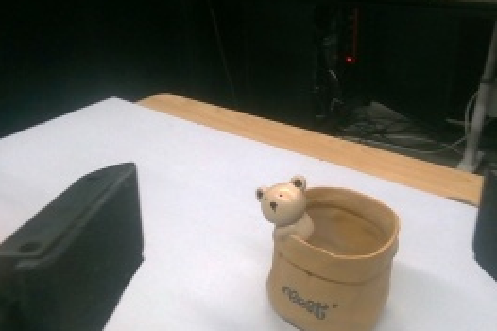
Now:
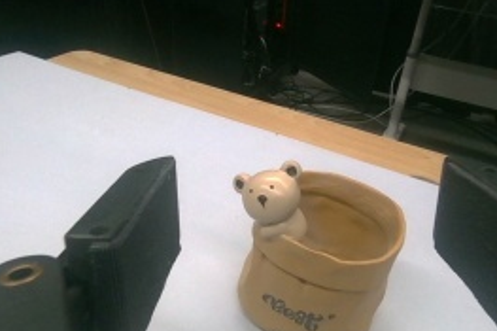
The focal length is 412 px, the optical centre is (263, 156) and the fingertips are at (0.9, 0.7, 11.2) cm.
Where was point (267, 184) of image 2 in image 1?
[278, 194]
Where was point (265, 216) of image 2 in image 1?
[277, 219]
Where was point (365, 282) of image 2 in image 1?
[359, 275]
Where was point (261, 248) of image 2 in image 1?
[278, 248]
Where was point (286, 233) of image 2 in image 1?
[294, 233]
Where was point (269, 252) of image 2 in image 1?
[283, 250]
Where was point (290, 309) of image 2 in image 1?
[301, 298]
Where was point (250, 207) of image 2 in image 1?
[266, 212]
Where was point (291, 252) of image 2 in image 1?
[299, 249]
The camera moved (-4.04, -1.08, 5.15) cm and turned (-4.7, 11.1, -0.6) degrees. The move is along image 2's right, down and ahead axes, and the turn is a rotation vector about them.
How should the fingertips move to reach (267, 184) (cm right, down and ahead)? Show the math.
Match in image 1: (278, 194)
Lens distortion: small
Without the rotation = (278, 194) rotated by (4.7, -11.1, 0.6) degrees = (197, 160)
Disparity in x = 197 - 267 = -70 px
Pixels from centre = 197 - 263 = -66 px
Depth = (focal length · move right - pixels from centre · move ahead) / disparity = (412 · (-4.04) - (-66) · 5.15) / (-70) = (-1664.48 - (-339.9)) / (-70) = -1324.58 / (-70) = 18.9 cm
Right of the camera = (x - centre x) · depth / focal length = (267 - 263) · 18.9 / 412 = 0.2 cm
Down from the camera = (y - centre y) · depth / focal length = (184 - 156) · 18.9 / 412 = 1.3 cm
From the fingertips = (right, down, depth) - fingertips = (0.2, 1.3, 18.9) - (0.9, 0.7, 11.2) = (-0.7, 0.6, 7.7) cm
Between the fingers? no
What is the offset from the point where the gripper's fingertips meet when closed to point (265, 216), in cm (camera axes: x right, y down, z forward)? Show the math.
Match in image 1: (277, 219)
Lens distortion: small
Without the rotation = (277, 219) rotated by (4.7, -11.1, 0.6) degrees = (196, 185)
Disparity in x = 196 - 265 = -69 px
Pixels from centre = 196 - 263 = -67 px
Depth = (focal length · move right - pixels from centre · move ahead) / disparity = (412 · (-4.04) - (-67) · 5.15) / (-69) = (-1664.48 - (-345.05)) / (-69) = -1319.43 / (-69) = 19.1 cm
Right of the camera = (x - centre x) · depth / focal length = (265 - 263) · 19.1 / 412 = 0.1 cm
Down from the camera = (y - centre y) · depth / focal length = (216 - 156) · 19.1 / 412 = 2.8 cm
From the fingertips = (right, down, depth) - fingertips = (0.1, 2.8, 19.1) - (0.9, 0.7, 11.2) = (-0.8, 2.1, 7.9) cm
Between the fingers? no
